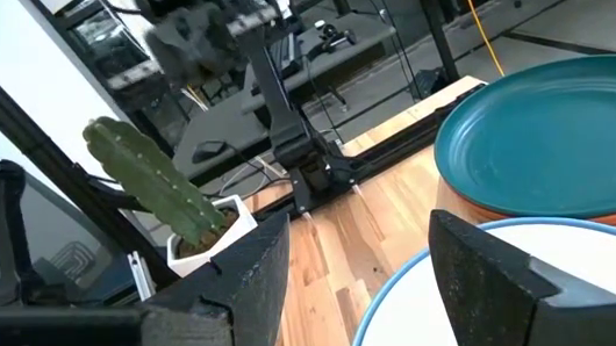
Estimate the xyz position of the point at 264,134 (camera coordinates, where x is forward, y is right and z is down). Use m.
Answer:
(1.058, -0.121, -0.110)

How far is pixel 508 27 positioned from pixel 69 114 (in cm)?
373.2

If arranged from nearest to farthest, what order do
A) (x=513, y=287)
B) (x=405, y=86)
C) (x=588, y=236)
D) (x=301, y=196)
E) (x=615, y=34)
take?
(x=513, y=287) < (x=588, y=236) < (x=301, y=196) < (x=615, y=34) < (x=405, y=86)

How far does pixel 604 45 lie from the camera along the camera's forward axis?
2145 millimetres

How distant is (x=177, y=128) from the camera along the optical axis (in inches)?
142.84

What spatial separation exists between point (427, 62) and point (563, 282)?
340.3 cm

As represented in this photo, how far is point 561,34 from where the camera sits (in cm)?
248.7

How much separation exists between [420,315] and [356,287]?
28.6 centimetres

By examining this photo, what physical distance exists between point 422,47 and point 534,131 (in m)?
3.426

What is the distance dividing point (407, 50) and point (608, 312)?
374.8 cm

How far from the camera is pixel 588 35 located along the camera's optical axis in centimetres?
231.3

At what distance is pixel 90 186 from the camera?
2.196 ft

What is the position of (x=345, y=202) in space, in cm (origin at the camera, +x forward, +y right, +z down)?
(70.5, 7.2, 5.5)

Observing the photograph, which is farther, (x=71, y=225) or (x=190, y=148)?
(x=71, y=225)

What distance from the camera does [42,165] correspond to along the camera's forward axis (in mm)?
630

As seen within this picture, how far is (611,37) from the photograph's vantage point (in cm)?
216.8

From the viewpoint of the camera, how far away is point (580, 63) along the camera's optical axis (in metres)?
0.337

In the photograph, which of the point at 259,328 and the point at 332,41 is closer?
the point at 259,328

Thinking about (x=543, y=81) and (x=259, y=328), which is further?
(x=543, y=81)

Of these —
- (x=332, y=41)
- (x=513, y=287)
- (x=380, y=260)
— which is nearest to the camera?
(x=513, y=287)

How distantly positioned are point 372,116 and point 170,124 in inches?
76.28

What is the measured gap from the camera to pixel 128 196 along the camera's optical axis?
69.6cm

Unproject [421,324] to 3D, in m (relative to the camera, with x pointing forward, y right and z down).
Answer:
(0.250, 0.076, 0.101)
